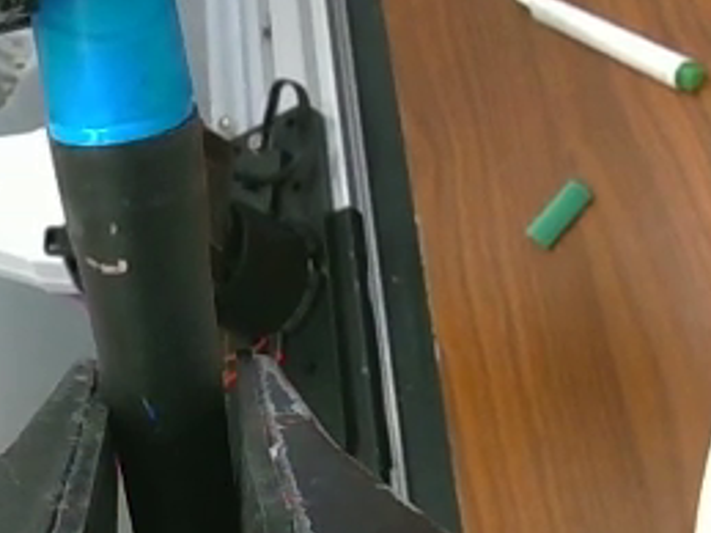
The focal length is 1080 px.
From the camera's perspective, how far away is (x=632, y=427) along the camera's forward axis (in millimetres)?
446

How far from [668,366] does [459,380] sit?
0.093 meters

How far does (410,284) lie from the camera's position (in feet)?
1.750

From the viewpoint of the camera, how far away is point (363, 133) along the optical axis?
583 mm

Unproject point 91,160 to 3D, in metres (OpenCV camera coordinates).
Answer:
(-0.026, -0.010, 0.103)

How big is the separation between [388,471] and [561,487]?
0.278 feet

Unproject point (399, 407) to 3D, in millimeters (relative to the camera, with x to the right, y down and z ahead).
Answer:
(19, 66, 517)

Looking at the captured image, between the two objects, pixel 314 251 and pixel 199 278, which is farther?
pixel 314 251

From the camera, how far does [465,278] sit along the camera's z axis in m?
0.514

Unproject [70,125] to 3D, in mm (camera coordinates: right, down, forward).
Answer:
(-28, -14, 103)

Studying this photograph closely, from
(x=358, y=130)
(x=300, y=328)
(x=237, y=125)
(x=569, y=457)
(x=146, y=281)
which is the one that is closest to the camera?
(x=146, y=281)

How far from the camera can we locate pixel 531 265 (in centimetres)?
49.5

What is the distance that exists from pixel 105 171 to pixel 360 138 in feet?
1.589

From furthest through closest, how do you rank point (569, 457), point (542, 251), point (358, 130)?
1. point (358, 130)
2. point (542, 251)
3. point (569, 457)

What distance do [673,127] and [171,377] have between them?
0.395 metres

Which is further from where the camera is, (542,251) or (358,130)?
(358,130)

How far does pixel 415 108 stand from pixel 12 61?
37.9 centimetres

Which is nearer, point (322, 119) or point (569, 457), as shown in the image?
point (569, 457)

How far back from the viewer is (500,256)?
19.87 inches

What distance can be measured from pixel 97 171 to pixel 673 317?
37.9 centimetres

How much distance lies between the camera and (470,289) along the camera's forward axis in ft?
1.673

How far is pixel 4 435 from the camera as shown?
0.683 m

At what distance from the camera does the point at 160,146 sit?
10.4 centimetres
